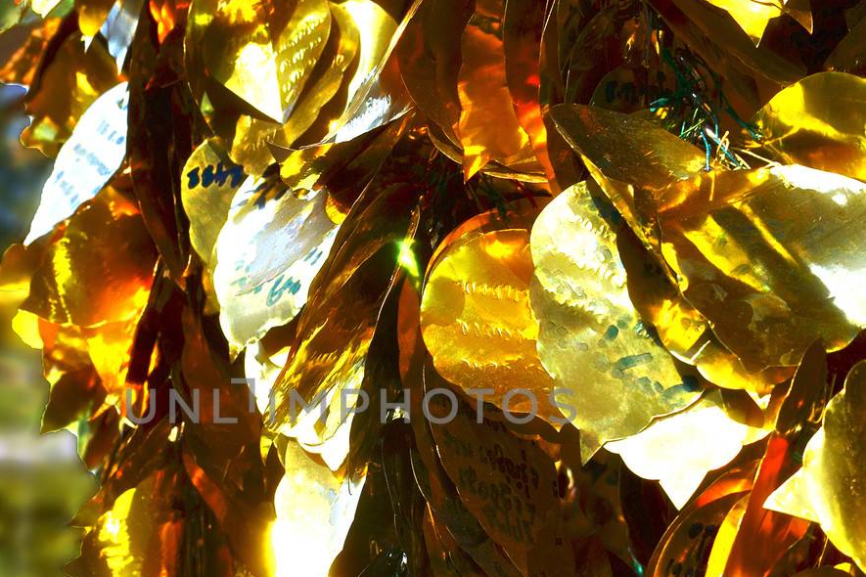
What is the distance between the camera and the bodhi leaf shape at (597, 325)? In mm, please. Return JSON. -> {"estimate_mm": 826}
